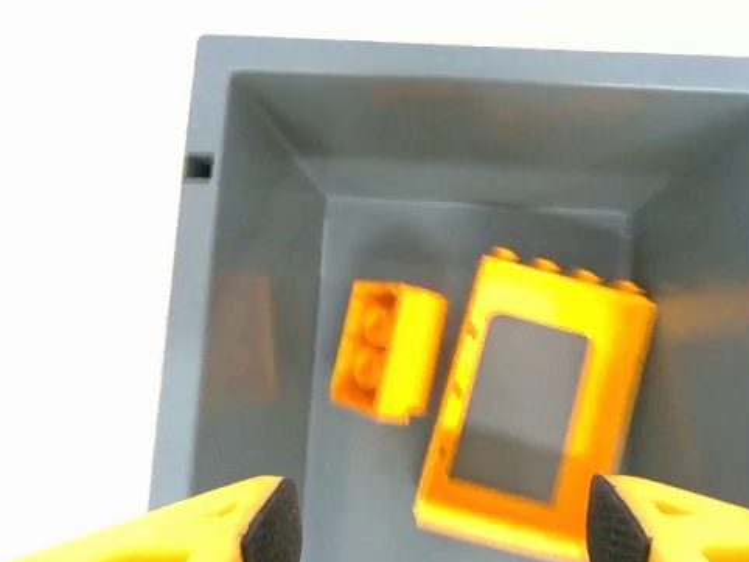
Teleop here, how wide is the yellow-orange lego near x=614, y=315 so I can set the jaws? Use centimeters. About 6.9 cm across.
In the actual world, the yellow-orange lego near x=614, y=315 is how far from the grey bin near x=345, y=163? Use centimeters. 11.5 cm or so.
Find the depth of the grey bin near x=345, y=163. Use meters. Roughly 0.216 m from the viewpoint.
